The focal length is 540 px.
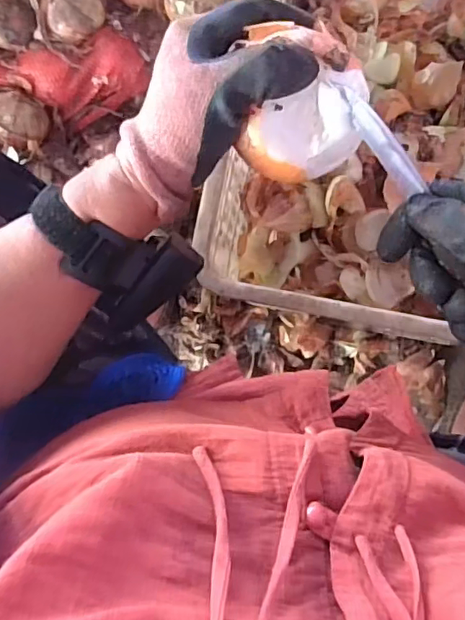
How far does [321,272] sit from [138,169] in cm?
42.1

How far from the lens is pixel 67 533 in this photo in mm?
218

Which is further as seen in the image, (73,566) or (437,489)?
(437,489)

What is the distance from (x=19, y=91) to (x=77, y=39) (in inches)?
3.99

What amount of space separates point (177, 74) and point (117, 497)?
0.212m

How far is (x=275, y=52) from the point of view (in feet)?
0.882

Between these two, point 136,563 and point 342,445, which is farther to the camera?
point 342,445

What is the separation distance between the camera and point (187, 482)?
0.863 ft

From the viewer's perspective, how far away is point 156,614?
0.640 feet

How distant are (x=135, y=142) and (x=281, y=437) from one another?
0.182 metres

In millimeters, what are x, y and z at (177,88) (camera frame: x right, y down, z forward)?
(-30, -122, 286)

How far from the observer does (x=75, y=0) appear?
0.649 metres

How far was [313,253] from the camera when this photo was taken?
25.91 inches

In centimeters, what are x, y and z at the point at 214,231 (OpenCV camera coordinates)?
(-1.7, -8.0, 53.0)

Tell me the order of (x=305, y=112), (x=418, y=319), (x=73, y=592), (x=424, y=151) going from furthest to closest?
(x=424, y=151)
(x=418, y=319)
(x=305, y=112)
(x=73, y=592)

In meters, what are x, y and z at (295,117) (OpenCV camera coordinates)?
(0.038, -0.116, 0.310)

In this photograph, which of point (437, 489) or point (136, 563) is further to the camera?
point (437, 489)

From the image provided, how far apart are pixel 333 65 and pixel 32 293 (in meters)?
0.221

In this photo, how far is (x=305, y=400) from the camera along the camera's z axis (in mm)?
346

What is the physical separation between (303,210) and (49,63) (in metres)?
0.381

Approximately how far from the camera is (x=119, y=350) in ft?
1.388

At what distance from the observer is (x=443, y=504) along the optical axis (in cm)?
27.0

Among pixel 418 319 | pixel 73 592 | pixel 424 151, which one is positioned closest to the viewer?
pixel 73 592
